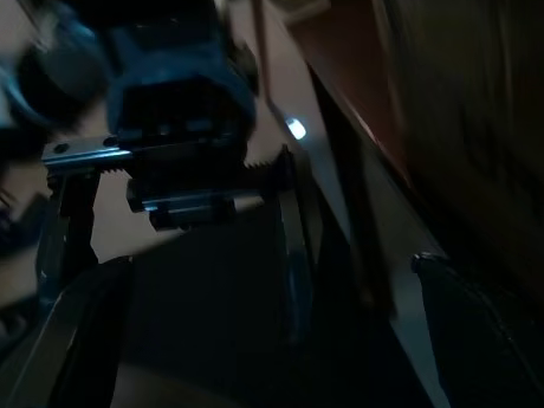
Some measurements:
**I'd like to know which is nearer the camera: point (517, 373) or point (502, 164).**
point (517, 373)

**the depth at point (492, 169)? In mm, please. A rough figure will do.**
~202 millimeters

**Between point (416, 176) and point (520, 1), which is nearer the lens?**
point (520, 1)

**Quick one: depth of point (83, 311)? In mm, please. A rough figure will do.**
~80 millimeters

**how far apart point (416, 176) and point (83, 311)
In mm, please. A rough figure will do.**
~262 millimeters

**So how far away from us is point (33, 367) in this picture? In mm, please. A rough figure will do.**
~69 millimeters

